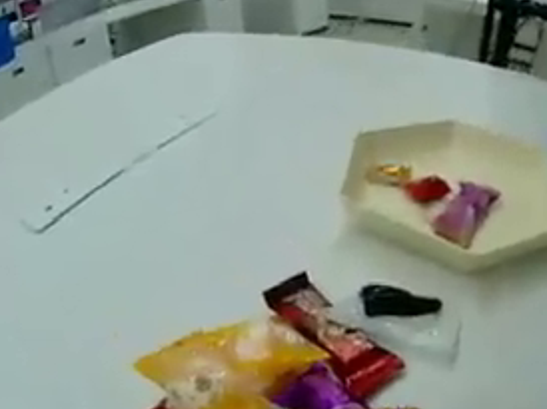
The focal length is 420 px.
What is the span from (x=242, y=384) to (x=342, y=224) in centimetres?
17.5

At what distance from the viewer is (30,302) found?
32.0cm

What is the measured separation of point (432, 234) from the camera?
271 millimetres

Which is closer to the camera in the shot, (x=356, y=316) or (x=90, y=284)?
(x=356, y=316)

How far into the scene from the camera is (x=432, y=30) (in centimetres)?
214.6

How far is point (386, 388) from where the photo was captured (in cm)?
21.4

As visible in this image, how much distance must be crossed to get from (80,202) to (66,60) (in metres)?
2.091

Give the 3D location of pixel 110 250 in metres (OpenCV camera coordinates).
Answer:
(-0.148, 0.035, 0.359)

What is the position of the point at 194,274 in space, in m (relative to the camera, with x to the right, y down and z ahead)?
(-0.061, 0.051, 0.317)

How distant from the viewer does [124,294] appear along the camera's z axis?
1.018 feet

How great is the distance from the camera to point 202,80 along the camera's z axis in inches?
28.97

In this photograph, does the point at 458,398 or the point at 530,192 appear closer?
the point at 458,398

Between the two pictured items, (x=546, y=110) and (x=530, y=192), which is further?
(x=546, y=110)

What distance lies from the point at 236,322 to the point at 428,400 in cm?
13.2

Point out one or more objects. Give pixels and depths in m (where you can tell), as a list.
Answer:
- clear wrapper (404,304)
- cream hexagonal tray (542,212): 0.317 m

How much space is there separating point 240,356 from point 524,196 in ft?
0.962

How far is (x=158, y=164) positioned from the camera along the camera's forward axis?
48.0 cm

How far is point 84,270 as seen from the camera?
342 millimetres
